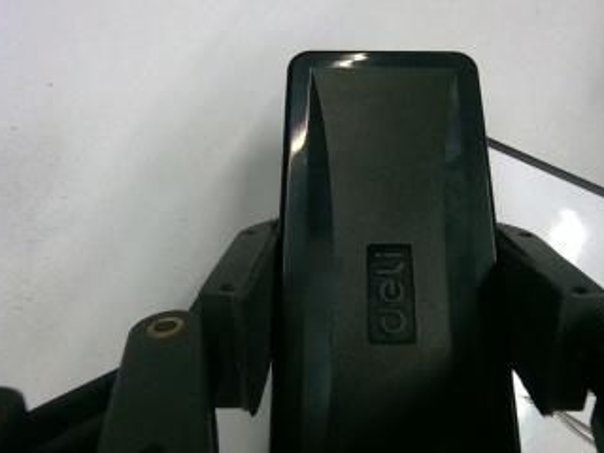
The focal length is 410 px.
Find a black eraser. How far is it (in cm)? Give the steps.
Position in the image: (385, 255)
Opposite edges: (282, 250), (493, 254)
Span in pixels = √((493 - 282)² + (254 - 250)²) = 211 px
Real span ≈ 4.3 cm
Distance from the camera = focal length × real span / span in pixels = 410 × 4.3 / 211 = 8.4 cm
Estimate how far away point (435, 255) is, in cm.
8.2
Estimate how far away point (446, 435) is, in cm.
7.2
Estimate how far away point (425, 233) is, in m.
0.08
